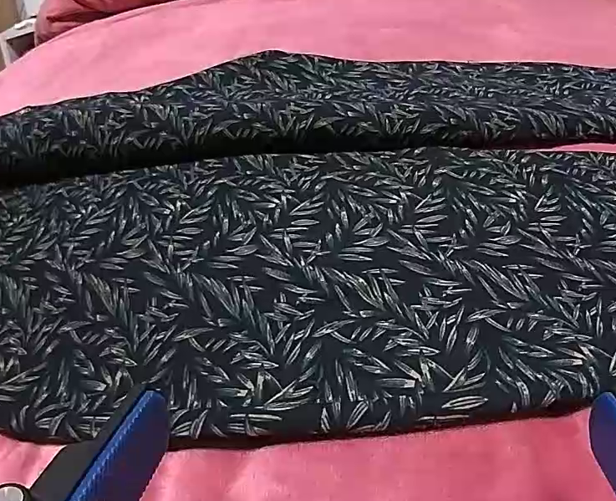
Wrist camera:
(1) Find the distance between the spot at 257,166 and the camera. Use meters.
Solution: About 0.286 meters from the camera.
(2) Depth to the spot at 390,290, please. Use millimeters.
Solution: 203 millimeters, roughly.
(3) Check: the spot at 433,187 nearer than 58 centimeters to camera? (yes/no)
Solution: yes
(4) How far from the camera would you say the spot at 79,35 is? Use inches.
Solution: I'd say 31.7 inches.
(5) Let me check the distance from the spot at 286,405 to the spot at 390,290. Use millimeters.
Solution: That's roughly 64 millimeters.
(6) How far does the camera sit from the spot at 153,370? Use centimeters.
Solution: About 19.1 centimeters from the camera.
